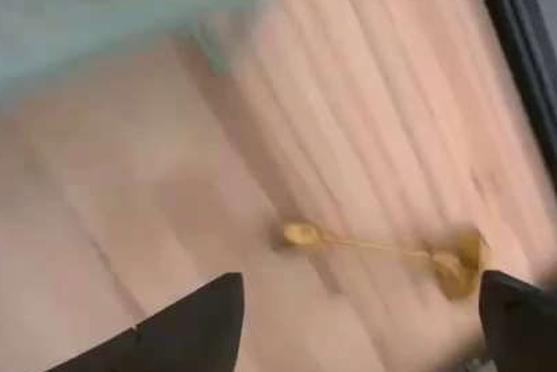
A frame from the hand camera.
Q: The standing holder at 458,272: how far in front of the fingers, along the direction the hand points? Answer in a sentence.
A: The forward distance from the fingertips along the gripper's pointing direction to the standing holder at 458,272 is 25.5 centimeters.
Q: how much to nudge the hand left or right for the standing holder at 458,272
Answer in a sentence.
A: Measured sideways from the fingers, the position of the standing holder at 458,272 is 11.1 centimeters right.
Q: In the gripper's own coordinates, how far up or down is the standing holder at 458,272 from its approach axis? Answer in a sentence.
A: The up/down offset of the standing holder at 458,272 from the tool axis, in gripper coordinates, is 13.2 centimeters down.
